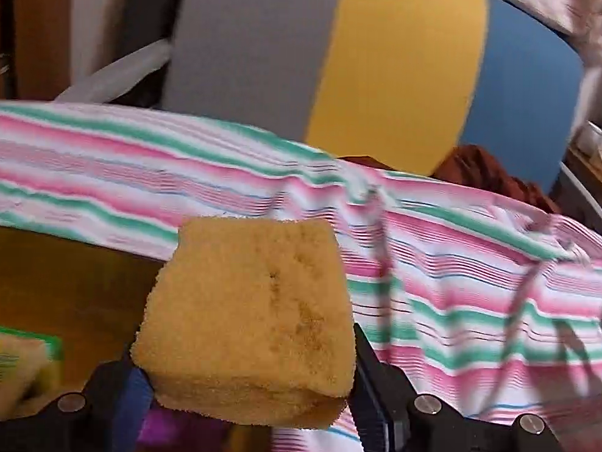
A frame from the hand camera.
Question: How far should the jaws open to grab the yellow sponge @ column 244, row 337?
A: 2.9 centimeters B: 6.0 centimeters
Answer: B

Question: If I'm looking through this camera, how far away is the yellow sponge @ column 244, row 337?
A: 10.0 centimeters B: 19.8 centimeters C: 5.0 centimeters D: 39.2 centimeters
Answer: A

